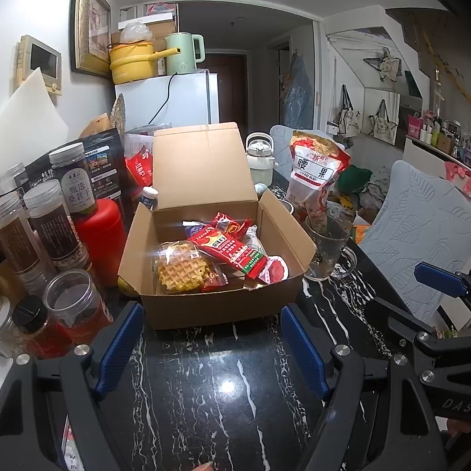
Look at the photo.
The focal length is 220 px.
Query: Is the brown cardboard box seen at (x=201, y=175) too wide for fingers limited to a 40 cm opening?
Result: no
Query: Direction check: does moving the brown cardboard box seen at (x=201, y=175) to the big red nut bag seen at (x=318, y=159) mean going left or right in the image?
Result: right
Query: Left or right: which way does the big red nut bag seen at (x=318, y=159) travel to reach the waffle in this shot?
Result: left
